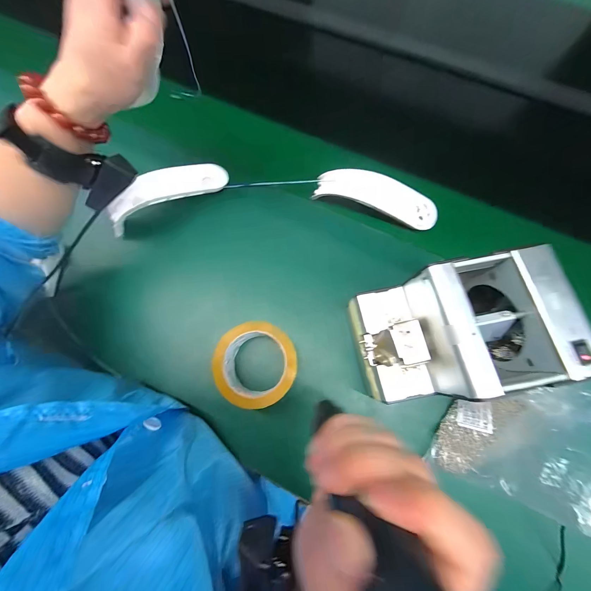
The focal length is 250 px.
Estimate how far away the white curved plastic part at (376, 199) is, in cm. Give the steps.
Endpoints: (317, 177), (438, 214)
Actual span ≈ 20.0 cm
Span in the image = √((438 - 317)² + (214 - 177)²) = 127 px
Distance from the camera = focal length × actual span / span in the image = 250 × 20.0 / 127 = 39.4 cm
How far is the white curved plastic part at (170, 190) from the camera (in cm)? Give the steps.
Endpoints: (109, 218), (221, 166)
Actual span ≈ 20.1 cm
Span in the image = √((221 - 109)² + (218 - 166)²) = 123 px
Distance from the camera = focal length × actual span / span in the image = 250 × 20.1 / 123 = 40.9 cm
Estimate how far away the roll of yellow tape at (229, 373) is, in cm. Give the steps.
Endpoints: (254, 321), (254, 409)
Actual span ≈ 11.7 cm
Span in the image = 409 - 321 = 88 px
Distance from the camera = focal length × actual span / span in the image = 250 × 11.7 / 88 = 33.2 cm
